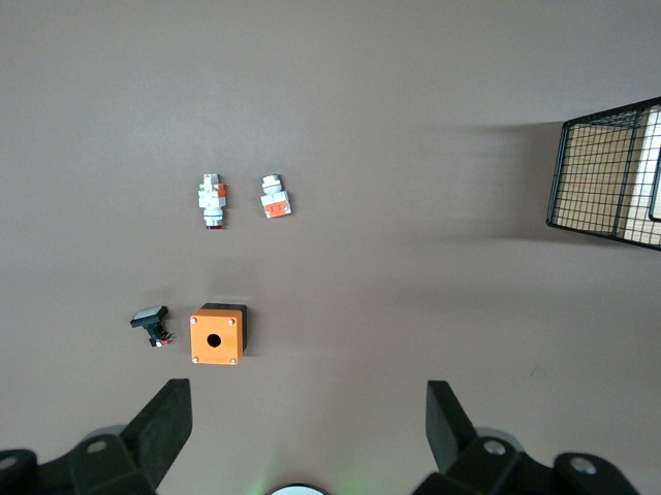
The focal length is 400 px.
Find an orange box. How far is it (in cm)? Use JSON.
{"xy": [219, 334], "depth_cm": 60.8}
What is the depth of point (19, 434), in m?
0.721
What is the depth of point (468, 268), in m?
0.641
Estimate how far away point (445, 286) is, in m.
0.648
